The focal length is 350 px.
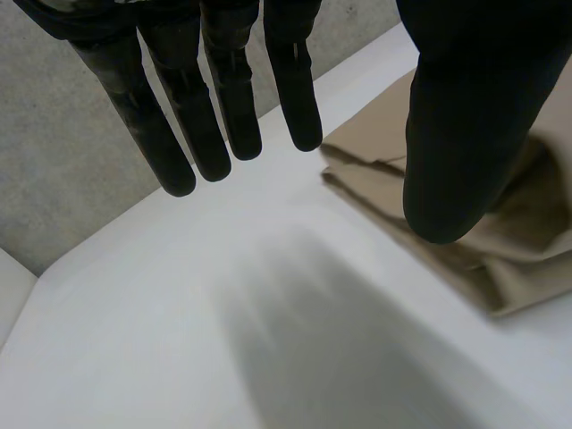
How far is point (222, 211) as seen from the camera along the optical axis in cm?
45.8

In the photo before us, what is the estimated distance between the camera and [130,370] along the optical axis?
29.9cm

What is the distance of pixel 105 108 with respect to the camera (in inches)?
23.30

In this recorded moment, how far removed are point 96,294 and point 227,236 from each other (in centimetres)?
19.4

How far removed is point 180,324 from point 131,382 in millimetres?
58

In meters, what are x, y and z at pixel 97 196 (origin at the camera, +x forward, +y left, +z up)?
(0.631, 0.342, 0.039)

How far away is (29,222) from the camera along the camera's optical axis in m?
0.602

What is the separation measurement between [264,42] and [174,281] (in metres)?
0.491

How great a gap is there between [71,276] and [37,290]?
84 mm

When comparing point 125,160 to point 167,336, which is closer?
point 167,336

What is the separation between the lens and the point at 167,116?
2.074ft

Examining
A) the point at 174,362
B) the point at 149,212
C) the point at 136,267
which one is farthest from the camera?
the point at 149,212

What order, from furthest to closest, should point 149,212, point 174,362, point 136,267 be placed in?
1. point 149,212
2. point 136,267
3. point 174,362

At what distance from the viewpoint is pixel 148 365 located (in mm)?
292

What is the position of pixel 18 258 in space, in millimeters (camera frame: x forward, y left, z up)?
(608, 469, -72)

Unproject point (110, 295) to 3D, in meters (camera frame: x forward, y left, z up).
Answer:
(0.422, 0.214, -0.094)

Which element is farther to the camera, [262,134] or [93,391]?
[262,134]

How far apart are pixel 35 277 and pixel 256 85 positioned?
0.526 metres

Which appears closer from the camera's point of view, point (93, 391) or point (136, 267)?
point (93, 391)

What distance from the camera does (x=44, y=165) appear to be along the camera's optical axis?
1.915ft

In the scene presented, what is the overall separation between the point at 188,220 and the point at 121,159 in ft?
0.773

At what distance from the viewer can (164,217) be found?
538 millimetres

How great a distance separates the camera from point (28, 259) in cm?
61.5
